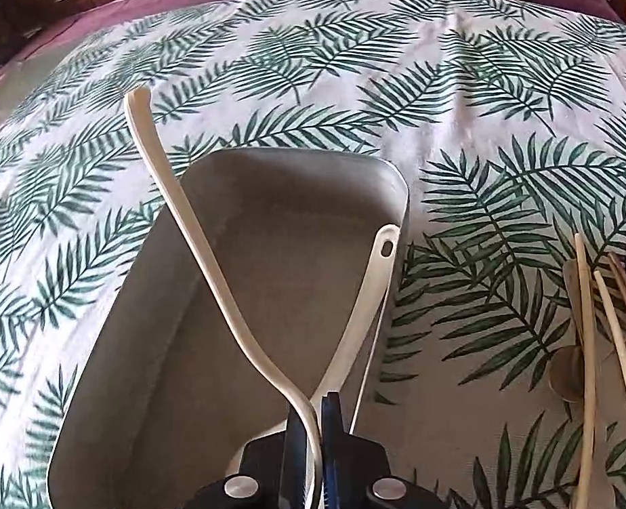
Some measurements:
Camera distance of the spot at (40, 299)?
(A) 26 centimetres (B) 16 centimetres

A

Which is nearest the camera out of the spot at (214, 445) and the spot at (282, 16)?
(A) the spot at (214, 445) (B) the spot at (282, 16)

A

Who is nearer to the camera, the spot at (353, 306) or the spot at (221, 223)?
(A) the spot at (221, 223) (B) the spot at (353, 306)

B

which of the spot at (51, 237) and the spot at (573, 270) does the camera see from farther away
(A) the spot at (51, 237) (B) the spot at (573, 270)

A

